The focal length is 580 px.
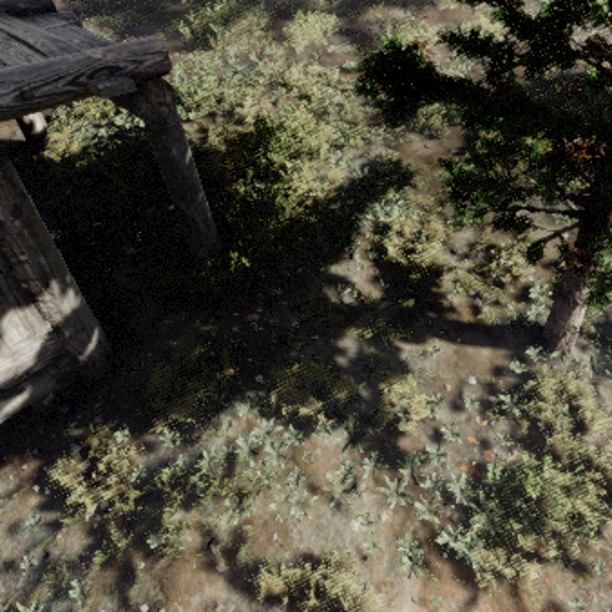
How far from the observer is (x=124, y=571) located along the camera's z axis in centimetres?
627

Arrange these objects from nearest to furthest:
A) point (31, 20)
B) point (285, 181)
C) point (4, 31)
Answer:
point (4, 31) < point (31, 20) < point (285, 181)

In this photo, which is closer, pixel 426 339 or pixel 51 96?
pixel 51 96

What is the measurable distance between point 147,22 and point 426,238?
29.4 ft

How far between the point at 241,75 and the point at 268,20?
2.23 m

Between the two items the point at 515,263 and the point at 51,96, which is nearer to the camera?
the point at 51,96

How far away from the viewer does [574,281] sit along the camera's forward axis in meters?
6.68

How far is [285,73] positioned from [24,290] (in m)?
7.02

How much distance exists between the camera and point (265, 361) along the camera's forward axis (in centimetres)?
747

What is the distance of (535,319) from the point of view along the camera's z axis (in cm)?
777

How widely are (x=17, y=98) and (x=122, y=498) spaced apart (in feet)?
13.8

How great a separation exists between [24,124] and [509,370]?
28.7 ft

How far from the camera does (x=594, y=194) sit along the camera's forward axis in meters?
5.88

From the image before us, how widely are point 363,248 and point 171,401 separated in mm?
3397

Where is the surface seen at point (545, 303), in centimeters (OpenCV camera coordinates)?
(329, -9, 799)

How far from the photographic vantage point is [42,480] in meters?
6.99

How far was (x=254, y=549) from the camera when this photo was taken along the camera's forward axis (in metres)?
6.20

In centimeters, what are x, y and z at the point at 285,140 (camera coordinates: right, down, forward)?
(-34, -284, 948)

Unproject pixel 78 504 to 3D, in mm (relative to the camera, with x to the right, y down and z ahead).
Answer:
(-2409, 2024, 6715)

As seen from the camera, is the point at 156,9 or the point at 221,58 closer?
the point at 221,58

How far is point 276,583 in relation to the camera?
5892 mm

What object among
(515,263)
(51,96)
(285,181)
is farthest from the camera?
(285,181)

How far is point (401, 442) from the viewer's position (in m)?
6.89
